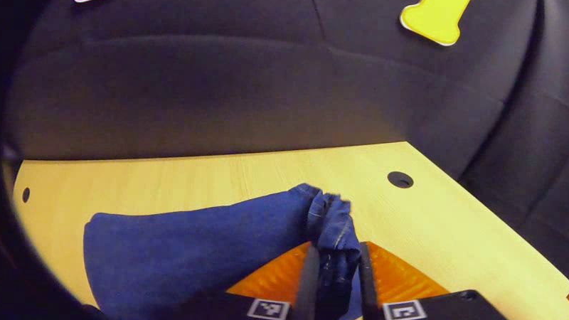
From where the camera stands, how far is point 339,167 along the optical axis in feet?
1.361

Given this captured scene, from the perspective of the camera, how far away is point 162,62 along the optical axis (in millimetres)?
246

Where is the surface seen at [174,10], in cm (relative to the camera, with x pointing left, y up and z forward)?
(15.4, 19.6, 19.9)

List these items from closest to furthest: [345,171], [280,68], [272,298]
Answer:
[272,298] < [280,68] < [345,171]

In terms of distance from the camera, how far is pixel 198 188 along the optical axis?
0.341 meters

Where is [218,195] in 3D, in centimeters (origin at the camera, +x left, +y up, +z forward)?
(10.2, -6.1, 33.6)

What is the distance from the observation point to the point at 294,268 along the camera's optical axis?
0.104 metres

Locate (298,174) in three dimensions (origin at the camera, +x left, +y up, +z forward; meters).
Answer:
(-0.023, -0.028, 0.389)

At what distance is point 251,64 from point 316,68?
96mm

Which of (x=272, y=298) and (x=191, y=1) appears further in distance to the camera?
(x=191, y=1)

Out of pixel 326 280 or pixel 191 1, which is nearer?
pixel 326 280

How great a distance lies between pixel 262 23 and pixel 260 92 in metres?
0.111

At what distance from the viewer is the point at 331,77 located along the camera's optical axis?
0.319 meters

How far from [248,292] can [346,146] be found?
43.4 centimetres

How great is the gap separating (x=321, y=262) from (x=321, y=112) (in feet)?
0.984

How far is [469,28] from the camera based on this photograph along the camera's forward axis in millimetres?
270

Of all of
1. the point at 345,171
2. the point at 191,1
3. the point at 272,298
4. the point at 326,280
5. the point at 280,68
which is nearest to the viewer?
the point at 272,298

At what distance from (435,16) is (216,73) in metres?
0.378

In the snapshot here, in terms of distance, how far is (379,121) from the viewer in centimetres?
41.9

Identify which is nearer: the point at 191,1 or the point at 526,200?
the point at 191,1

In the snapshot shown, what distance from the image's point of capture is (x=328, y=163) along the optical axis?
42.2cm

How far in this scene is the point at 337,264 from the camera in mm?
112

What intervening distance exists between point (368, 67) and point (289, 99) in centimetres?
14.0
